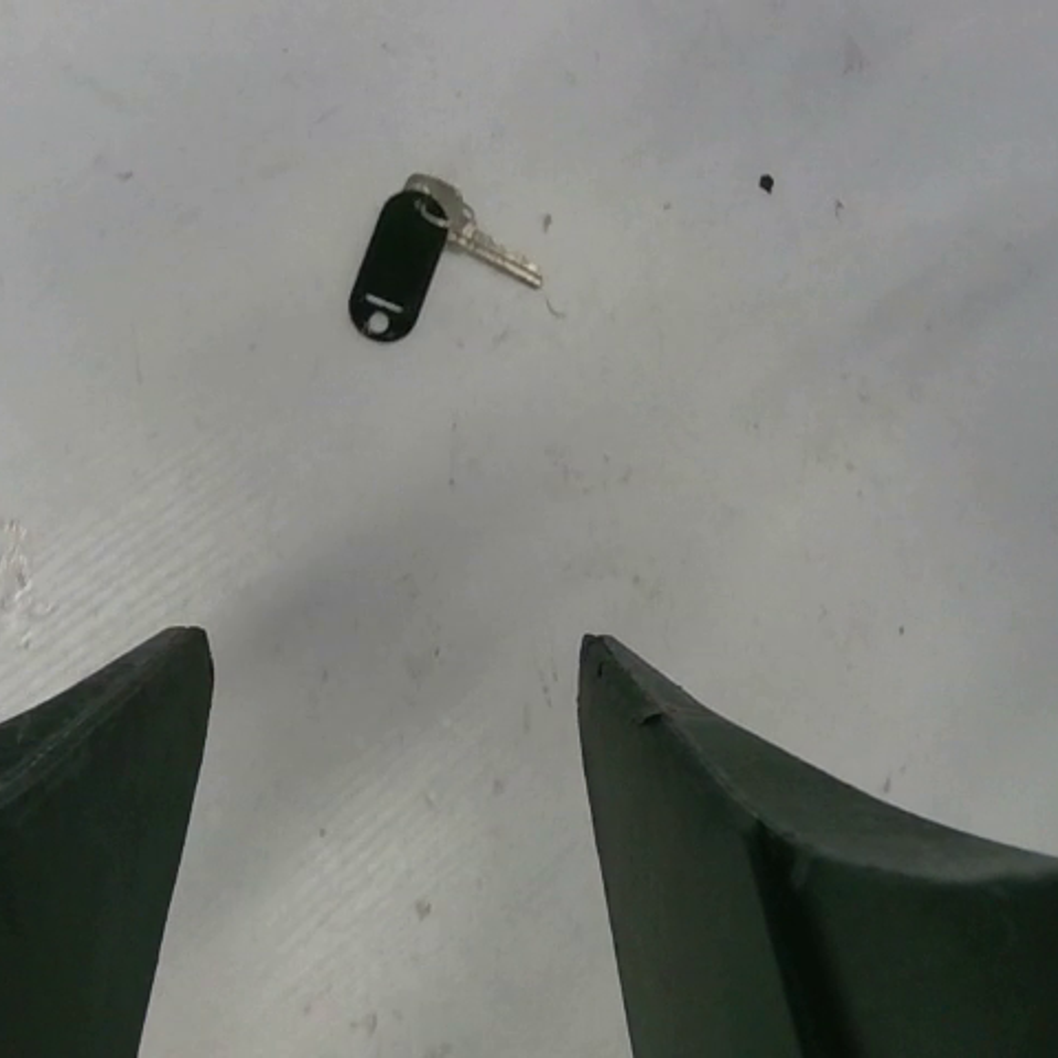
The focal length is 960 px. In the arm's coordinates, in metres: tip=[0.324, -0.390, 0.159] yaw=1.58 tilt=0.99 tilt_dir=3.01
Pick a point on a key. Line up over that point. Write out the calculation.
Key: at (400, 263)
Spot straight below the gripper: (316, 638)
Gap right in the picture ≈ 0.024 m
Gap up in the picture ≈ 0.117 m
Picture right, in the arm's axes = (cos(yaw), sin(yaw)) = (cos(1.58), sin(1.58)) = (-0.009, 1.000)
Picture up, in the arm's axes = (-sin(yaw), cos(yaw)) = (-1.000, -0.009)
Move = gap right × picture right + gap up × picture up = 0.024 × (-0.009, 1.000) + 0.117 × (-1.000, -0.009) = (-0.117, 0.023) m
New position = tip + move = (0.324, -0.390) + (-0.117, 0.023) = (0.207, -0.367) m
Length of the move = √((-0.117)² + 0.023²) = 0.119 m
Lined up to begin with (within 0.02 m)? 0.119 ≥ 0.02, so no
